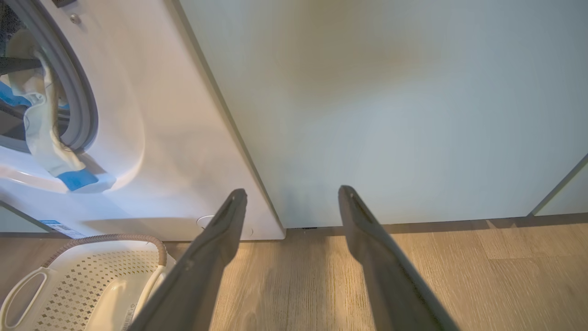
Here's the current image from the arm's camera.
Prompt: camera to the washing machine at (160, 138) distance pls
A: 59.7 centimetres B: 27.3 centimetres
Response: B

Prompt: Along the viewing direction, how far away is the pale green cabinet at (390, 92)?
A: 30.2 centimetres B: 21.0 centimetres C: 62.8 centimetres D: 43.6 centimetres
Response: B

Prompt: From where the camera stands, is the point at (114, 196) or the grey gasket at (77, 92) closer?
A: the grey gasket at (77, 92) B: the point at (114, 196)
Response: A

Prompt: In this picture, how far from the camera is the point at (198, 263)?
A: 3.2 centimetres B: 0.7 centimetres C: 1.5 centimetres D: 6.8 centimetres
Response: D

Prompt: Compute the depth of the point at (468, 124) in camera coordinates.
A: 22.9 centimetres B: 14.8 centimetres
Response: A

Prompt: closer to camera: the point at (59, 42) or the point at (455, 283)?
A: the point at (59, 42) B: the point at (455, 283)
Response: A

